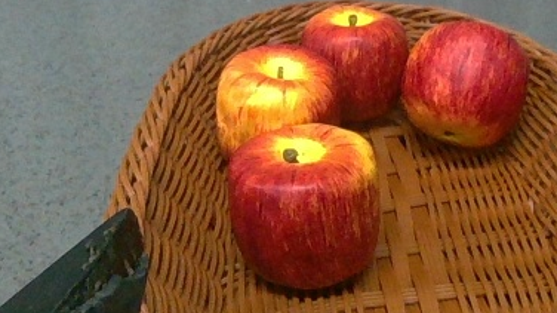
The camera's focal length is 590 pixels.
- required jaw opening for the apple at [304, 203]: 6.3 centimetres
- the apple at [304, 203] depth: 23.3 centimetres
